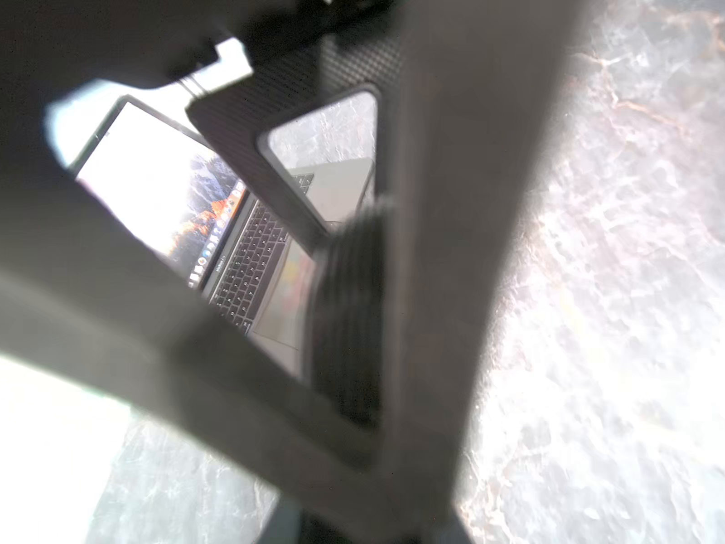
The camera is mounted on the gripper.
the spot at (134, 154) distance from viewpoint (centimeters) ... 40.5
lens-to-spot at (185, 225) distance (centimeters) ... 42.5
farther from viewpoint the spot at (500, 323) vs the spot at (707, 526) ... spot at (500, 323)
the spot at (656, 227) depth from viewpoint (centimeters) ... 19.3
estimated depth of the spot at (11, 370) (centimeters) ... 37.8
